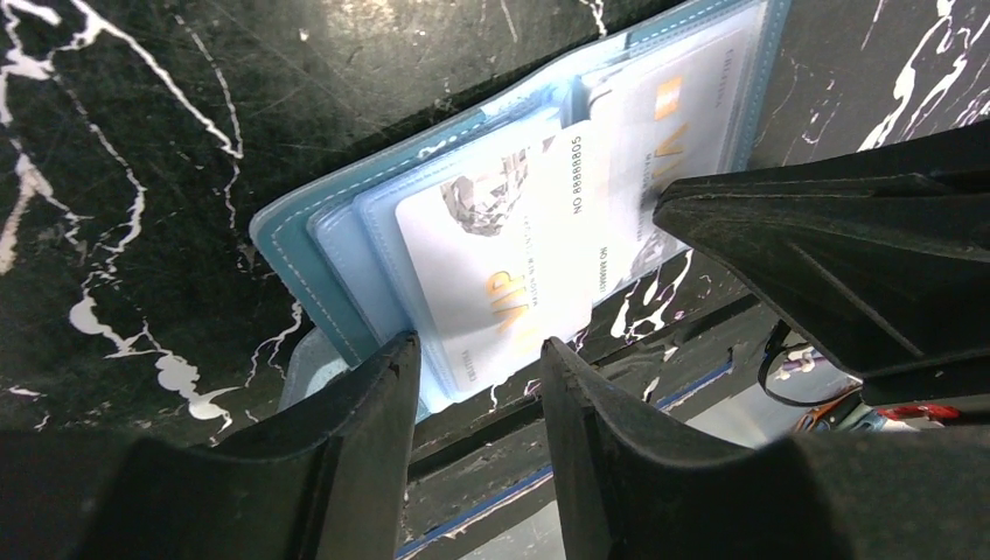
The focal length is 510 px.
For the fingertips to be even with the pale silver VIP credit card @ (x=664, y=99), the arm must advance 5 cm.
To bring the tool in line with the pale silver VIP credit card @ (x=664, y=99), nudge it right.
The approach depth from the fingertips to the wallet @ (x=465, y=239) is about 1 cm.
